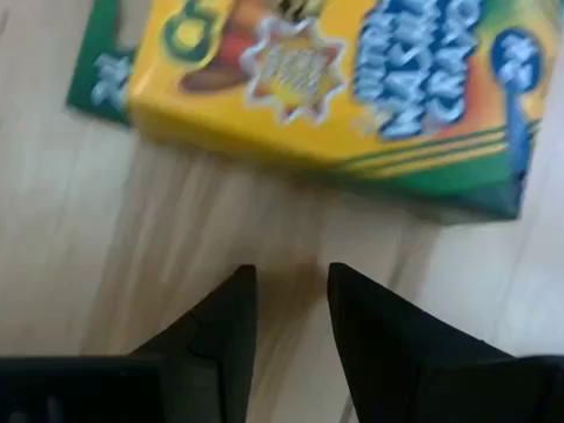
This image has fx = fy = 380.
Question: Estimate the distance between the camera and the yellow-green crayon box @ column 347, row 81. A rough figure will do.
Answer: 9 cm

Question: Estimate the real-world distance between the yellow-green crayon box @ column 347, row 81 and pixel column 262, row 322. A rough figure will do.
Answer: 7 cm

Question: Is pixel column 350, row 115 at a shallower depth than pixel column 262, row 322? (Y/N)
Answer: Y

Question: Where along the depth axis is pixel column 319, row 327, counting from the camera? A rough figure will do.
Answer: 12 cm

Question: How far off is pixel column 422, row 242 from pixel column 133, row 308? A rough figure will do.
Answer: 10 cm

Question: What depth would a depth sensor at the camera report for pixel column 4, row 94? A rough figure will do.
Answer: 10 cm

Question: Is pixel column 267, row 136 in front of pixel column 422, row 242, as seen from the camera? (Y/N)
Answer: Y

